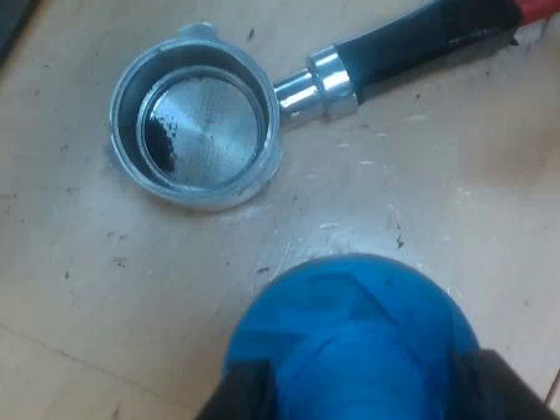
distance from the round metal holder seen at (196, 124) to the rounded blue tamper seen at (352, 338) is roughly 18 cm
The round metal holder seen at (196, 124) is at a depth of 29 cm.
From the viewpoint of this photo, the point at (29, 248) is 30 cm away.
